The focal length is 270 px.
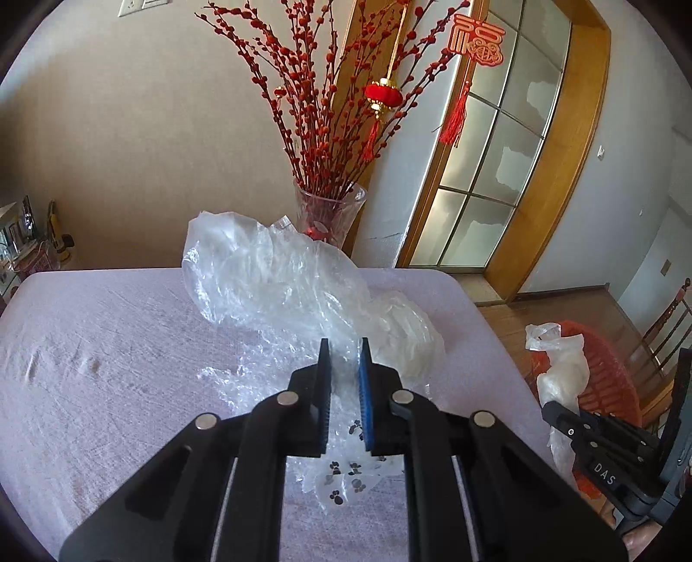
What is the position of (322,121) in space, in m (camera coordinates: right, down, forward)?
(-0.030, -0.221, 0.317)

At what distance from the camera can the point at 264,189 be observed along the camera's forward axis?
2.418 feet

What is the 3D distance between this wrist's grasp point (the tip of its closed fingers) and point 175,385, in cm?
14.8

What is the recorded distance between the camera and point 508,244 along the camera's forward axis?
1.480 meters

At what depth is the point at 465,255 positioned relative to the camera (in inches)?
61.70

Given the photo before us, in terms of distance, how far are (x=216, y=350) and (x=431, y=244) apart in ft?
4.598

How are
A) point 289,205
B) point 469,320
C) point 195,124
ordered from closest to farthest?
point 469,320, point 195,124, point 289,205

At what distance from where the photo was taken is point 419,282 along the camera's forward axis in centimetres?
34.3

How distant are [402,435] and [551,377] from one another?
0.180m

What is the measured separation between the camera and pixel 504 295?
1.531 metres

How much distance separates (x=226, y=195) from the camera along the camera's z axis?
714mm

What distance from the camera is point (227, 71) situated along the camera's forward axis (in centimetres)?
47.5

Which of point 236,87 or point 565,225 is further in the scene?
point 565,225

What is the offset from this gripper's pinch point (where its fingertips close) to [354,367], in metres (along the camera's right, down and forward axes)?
(0.005, 0.003, -0.015)

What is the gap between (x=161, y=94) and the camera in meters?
0.449

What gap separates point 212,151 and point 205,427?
2.508ft

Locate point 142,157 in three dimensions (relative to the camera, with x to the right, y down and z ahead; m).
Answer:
(-0.587, -0.366, 0.543)

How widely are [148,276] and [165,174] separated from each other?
559mm

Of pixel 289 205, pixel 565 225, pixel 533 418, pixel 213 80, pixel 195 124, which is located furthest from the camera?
pixel 565 225

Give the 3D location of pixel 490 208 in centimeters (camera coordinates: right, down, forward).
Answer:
(85.9, -43.8, 135.1)

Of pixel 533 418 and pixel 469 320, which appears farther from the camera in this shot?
pixel 469 320

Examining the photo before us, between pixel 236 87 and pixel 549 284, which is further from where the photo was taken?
pixel 549 284

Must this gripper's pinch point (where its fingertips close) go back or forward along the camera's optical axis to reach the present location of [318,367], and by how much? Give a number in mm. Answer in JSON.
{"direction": "back", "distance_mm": 36}

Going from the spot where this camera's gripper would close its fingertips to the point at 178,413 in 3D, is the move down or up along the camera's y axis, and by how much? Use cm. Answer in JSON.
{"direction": "down", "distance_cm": 6.4}

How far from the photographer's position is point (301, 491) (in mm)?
134

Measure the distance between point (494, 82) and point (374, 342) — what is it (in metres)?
1.396

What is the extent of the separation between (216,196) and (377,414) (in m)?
0.805
